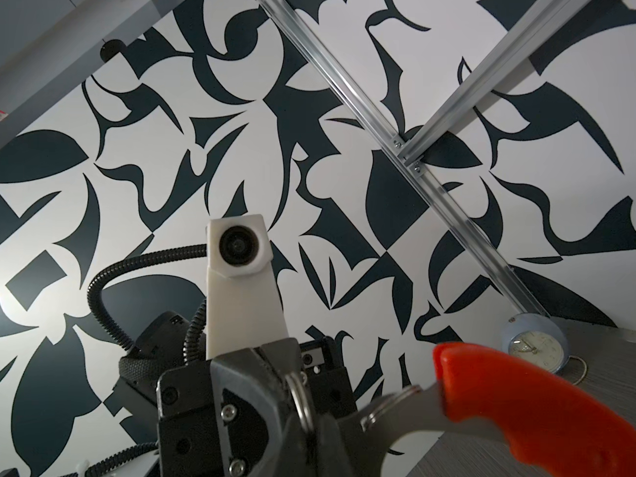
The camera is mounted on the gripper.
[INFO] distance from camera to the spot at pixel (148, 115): 65.7 centimeters
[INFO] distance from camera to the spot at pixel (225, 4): 69.2 centimeters
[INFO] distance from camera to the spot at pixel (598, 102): 34.0 centimeters
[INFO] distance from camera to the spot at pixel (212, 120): 67.0 centimeters
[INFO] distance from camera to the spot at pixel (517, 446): 9.5 centimeters
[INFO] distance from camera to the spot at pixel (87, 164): 63.8 centimeters
